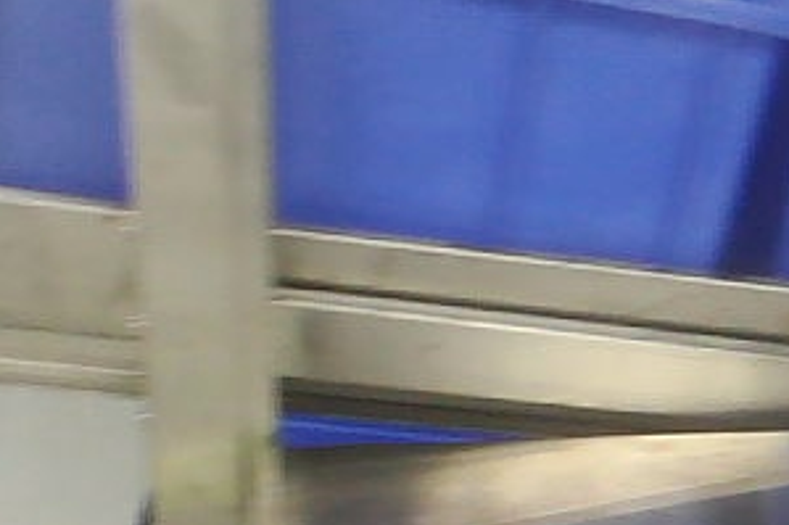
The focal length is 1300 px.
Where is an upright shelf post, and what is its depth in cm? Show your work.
Pixel: (196, 180)
Endpoints: (139, 233), (271, 231)
Apparent size = √((271 - 139)² + (233 - 231)²) = 132 px
True size ≈ 6.2 cm
Depth = focal length · true size / apparent size = 1300 · 6.2 / 132 = 61.1 cm
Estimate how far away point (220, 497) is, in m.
0.647
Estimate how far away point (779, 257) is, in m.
0.767
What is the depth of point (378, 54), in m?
0.683
